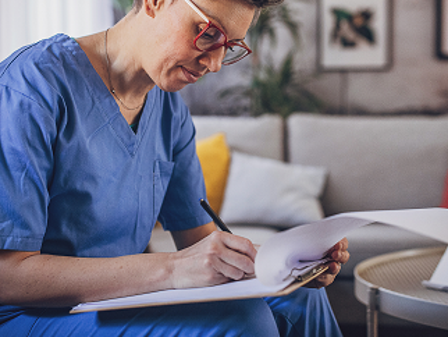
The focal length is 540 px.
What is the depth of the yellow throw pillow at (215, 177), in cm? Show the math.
Edges: (205, 137), (220, 211)
Physical size ≈ 31.8 cm
Apparent size = sqrt((220 - 205)^2 + (211 - 137)^2) = 76 px
Depth = focal length * physical size / apparent size = 540 * 31.8 / 76 = 225.9 cm
